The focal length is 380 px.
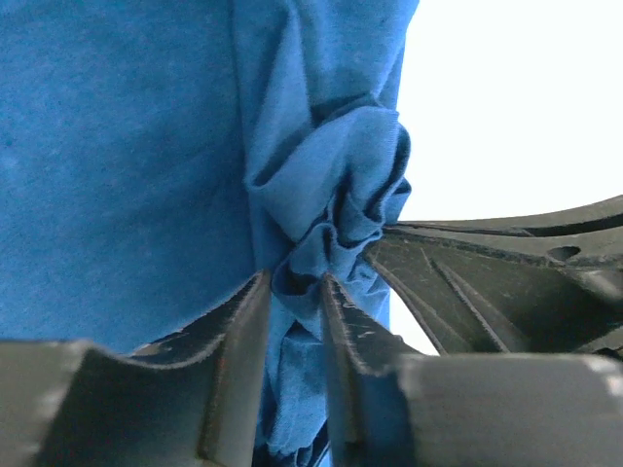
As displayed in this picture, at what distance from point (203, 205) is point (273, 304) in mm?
50

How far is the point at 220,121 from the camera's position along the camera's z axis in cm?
12.5

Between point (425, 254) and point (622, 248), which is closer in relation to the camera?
point (622, 248)

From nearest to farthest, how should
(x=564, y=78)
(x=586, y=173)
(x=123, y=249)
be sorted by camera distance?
(x=123, y=249) → (x=564, y=78) → (x=586, y=173)

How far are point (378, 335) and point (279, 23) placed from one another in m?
0.094

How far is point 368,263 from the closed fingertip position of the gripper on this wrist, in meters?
0.035

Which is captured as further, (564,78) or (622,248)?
(564,78)

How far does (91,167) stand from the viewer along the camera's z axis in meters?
0.108

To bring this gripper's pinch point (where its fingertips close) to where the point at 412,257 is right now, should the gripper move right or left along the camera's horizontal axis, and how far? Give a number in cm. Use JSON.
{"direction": "right", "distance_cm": 4.7}

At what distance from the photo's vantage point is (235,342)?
84 millimetres

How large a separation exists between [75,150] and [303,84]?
7.1cm

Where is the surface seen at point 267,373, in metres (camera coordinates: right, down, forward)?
(-0.020, 0.064, 0.176)

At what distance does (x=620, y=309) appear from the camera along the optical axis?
109 millimetres

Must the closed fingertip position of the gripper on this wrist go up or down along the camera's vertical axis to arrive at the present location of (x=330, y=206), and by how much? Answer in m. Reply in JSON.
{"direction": "up", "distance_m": 0.029}

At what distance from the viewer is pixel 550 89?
0.876 feet

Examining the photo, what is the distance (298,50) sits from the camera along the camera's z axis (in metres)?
0.119

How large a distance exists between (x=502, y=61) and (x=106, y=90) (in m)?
0.212

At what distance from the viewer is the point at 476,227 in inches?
5.75

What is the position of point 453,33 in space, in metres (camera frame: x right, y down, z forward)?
(0.070, -0.099, 0.184)

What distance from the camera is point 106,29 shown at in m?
0.098

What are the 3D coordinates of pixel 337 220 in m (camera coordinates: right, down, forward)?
(0.011, -0.006, 0.151)

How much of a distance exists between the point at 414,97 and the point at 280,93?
0.293 ft

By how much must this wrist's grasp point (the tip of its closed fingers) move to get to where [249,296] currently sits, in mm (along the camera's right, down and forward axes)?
(-12, 0, -36)

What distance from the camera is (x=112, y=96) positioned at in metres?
0.105

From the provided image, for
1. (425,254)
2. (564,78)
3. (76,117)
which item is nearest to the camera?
(76,117)

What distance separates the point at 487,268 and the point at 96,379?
0.129 meters
